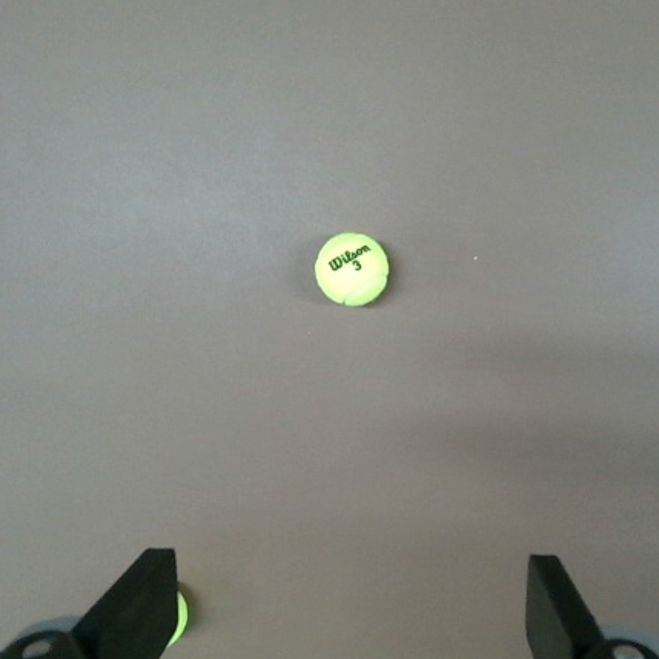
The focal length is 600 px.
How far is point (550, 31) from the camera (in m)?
0.566
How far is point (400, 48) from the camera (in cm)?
56.9
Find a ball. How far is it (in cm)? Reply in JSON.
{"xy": [352, 272], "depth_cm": 54.1}
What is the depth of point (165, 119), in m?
0.580
